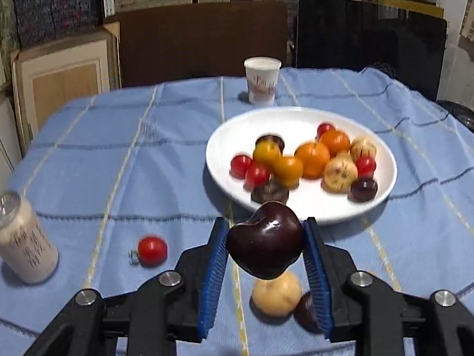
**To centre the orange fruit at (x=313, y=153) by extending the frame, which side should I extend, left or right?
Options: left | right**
right

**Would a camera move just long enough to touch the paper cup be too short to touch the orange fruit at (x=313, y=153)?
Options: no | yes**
no

